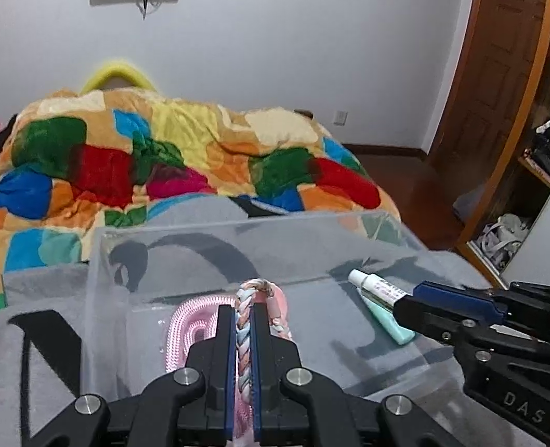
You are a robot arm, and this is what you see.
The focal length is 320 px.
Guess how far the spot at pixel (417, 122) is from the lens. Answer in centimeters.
It's 219.7 centimeters away.
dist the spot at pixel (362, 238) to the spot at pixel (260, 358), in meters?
That's roughly 0.226 meters.
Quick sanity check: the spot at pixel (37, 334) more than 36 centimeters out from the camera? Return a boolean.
false
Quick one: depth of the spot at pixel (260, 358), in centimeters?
That's 8.8 centimeters.
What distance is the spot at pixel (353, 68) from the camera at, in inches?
Maybe 68.6 inches.
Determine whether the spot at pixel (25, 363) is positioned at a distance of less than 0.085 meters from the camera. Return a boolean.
false
